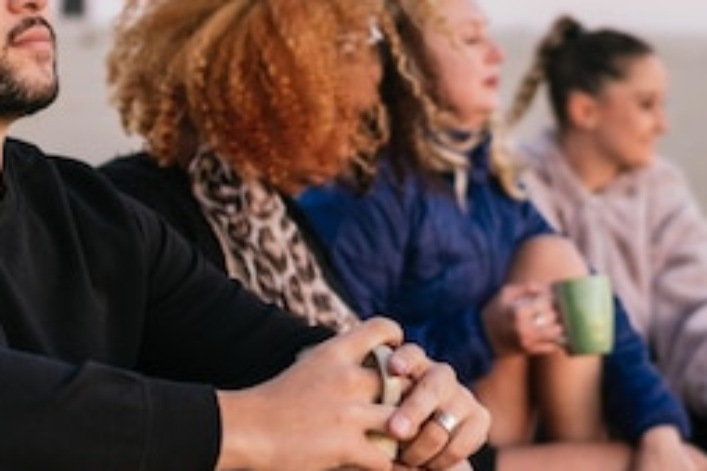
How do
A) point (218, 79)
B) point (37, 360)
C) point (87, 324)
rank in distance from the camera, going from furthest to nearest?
point (218, 79) → point (87, 324) → point (37, 360)

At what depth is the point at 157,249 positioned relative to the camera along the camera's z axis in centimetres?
340

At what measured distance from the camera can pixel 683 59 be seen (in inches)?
1684

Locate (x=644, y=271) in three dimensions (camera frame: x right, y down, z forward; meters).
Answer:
(0.82, 0.10, 6.08)

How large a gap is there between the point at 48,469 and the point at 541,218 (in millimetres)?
2860

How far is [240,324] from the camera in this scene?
11.2 ft

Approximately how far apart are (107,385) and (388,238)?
2.27 metres

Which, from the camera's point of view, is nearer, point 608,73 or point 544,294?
point 544,294

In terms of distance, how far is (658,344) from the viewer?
6.09m

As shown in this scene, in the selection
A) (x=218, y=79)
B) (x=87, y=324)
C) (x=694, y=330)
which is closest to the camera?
(x=87, y=324)

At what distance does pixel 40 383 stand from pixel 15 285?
1.75 ft

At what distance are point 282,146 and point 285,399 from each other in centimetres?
159

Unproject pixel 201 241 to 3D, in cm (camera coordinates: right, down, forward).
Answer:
(-30, 1, 431)

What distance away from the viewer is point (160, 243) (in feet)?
11.2

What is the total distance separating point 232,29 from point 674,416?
143cm

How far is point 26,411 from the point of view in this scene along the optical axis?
8.27ft

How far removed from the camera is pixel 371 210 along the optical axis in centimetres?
482

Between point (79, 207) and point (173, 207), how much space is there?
3.39 feet

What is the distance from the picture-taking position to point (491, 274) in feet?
16.5

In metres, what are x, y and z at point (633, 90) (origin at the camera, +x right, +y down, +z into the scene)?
(0.78, -0.40, 6.03)

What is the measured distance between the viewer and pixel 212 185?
14.4 ft

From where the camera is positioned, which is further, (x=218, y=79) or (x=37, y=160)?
(x=218, y=79)
